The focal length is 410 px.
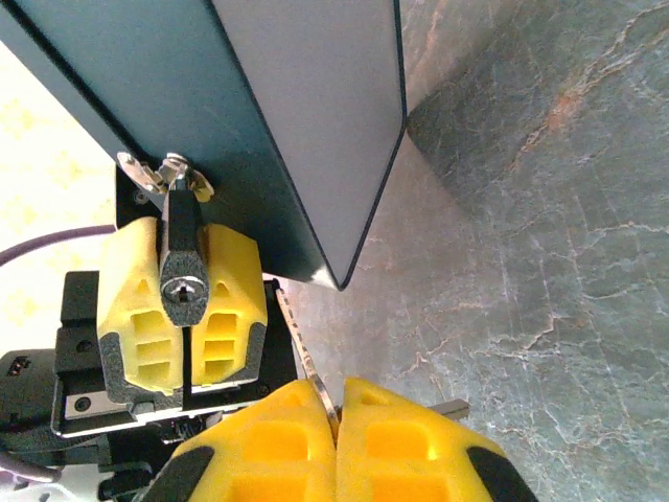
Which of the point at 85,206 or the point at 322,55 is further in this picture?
the point at 85,206

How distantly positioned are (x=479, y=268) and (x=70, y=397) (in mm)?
181

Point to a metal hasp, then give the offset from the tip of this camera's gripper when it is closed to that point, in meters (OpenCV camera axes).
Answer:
(136, 170), offset (-0.068, -0.061, 0.042)

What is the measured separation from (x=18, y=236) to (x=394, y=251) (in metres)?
0.625

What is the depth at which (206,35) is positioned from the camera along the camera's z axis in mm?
89

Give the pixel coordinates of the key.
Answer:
(309, 361)

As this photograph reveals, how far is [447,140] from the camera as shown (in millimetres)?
208

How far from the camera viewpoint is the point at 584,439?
130mm

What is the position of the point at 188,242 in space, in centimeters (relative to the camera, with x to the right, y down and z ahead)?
(-3.9, -0.1, 10.6)

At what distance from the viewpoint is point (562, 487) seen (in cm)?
13.8

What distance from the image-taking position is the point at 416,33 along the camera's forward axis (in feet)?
0.786

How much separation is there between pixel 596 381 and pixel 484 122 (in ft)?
0.367

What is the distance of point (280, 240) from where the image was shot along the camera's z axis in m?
0.157

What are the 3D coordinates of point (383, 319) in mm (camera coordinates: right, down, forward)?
(31, 51, 288)

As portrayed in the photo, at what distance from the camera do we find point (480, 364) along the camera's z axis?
0.597 ft

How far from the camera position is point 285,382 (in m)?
0.184

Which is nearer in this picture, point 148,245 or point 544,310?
point 148,245

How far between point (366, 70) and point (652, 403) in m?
0.151

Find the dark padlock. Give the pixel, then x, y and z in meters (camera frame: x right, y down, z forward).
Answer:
(183, 267), at (-0.041, 0.005, 0.106)
